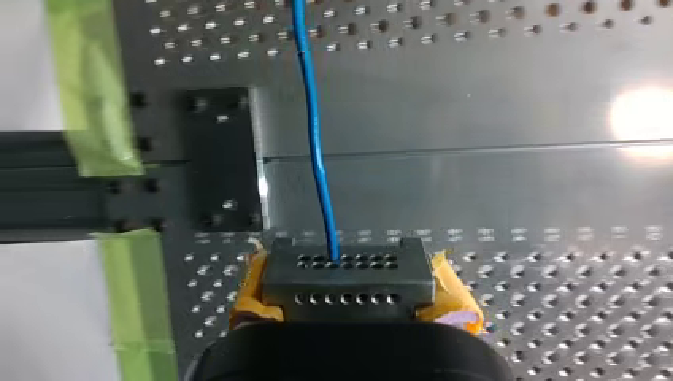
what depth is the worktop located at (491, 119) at Roughly 29.9 cm.
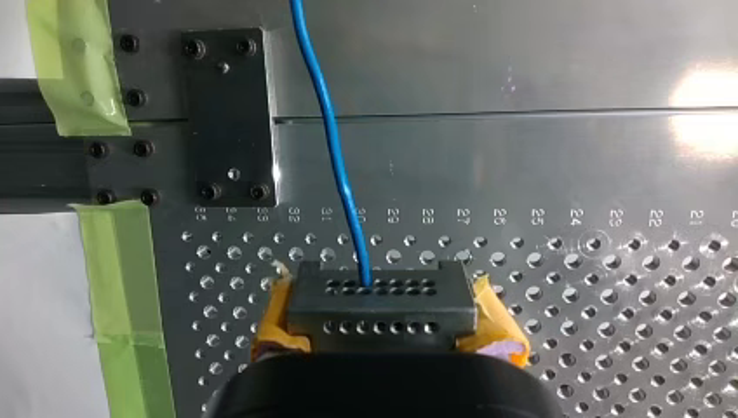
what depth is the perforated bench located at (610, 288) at Roughly 29.2 cm.
